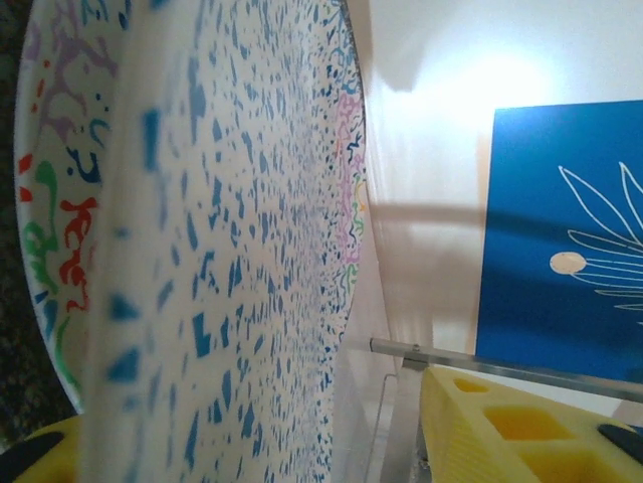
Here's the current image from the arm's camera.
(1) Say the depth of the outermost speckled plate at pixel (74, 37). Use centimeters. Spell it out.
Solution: Nine centimetres.
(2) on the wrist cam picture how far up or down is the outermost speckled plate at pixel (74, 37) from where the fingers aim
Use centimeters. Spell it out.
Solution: Up by seven centimetres.
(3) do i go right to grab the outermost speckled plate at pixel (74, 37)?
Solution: Nope.
